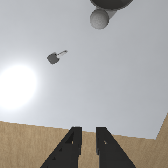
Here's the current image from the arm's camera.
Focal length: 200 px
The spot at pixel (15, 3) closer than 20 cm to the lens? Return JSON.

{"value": false}

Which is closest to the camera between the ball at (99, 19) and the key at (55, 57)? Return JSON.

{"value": "ball"}

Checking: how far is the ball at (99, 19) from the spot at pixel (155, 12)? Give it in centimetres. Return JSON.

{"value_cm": 12.3}

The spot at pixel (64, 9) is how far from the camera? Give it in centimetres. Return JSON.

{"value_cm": 41.3}

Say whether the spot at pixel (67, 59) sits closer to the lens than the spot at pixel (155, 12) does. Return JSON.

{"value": false}

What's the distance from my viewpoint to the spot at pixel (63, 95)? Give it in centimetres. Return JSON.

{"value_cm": 52.8}

